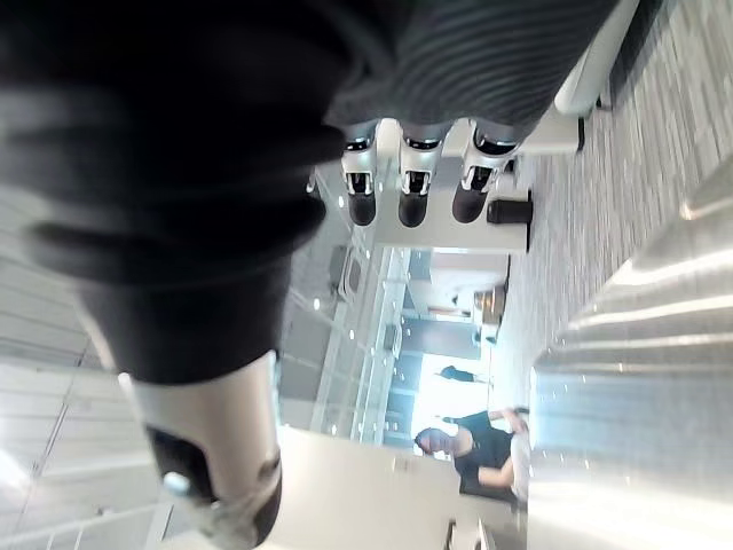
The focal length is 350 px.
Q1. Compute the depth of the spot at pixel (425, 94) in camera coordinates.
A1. 7.8 cm.

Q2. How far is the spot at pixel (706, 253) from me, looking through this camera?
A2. 19.6 cm.

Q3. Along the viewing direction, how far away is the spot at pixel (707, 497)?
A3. 17.1 cm.

